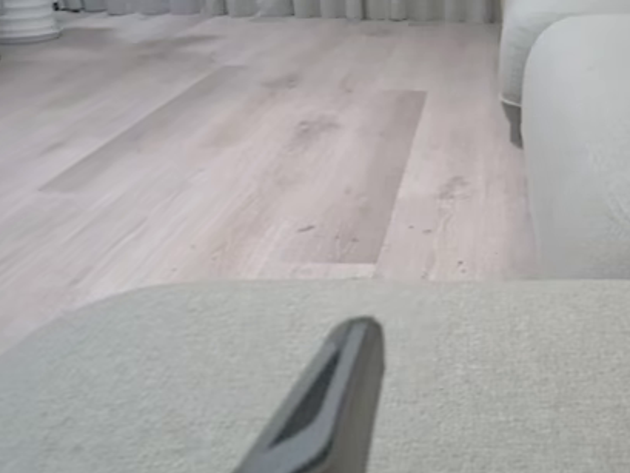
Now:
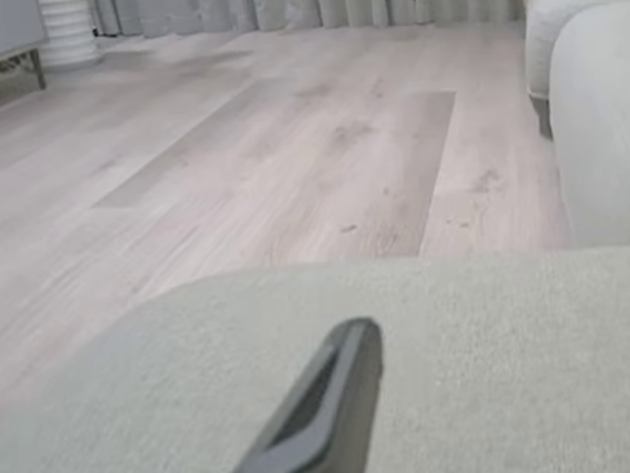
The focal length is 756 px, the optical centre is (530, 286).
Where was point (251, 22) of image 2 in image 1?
[220, 6]
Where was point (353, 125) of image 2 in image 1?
[318, 120]
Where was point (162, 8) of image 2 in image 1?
out of view
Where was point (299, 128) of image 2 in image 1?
[262, 120]
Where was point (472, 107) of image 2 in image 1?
[442, 109]
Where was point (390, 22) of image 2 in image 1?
[363, 16]
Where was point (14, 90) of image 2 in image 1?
out of view
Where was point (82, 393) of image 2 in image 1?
out of view
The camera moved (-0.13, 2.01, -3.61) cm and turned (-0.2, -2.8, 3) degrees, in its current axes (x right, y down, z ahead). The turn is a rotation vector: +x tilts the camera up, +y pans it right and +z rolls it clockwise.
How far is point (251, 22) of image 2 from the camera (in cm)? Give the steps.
Match in image 1: (220, 6)
Lens distortion: small
With the camera's turn undone = (220, 6) rotated by (0.2, 2.8, -3) degrees = (248, 24)
Shift in x = 248 - 251 = -3 px, too small to triangulate
Depth: about 358.6 cm
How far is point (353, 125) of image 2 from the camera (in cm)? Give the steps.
Match in image 1: (318, 120)
Lens distortion: small
With the camera's turn undone = (318, 120) rotated by (0.2, 2.8, -3) degrees = (349, 130)
Shift in y = 130 - 125 = 5 px, too small to triangulate
Depth: about 209.4 cm
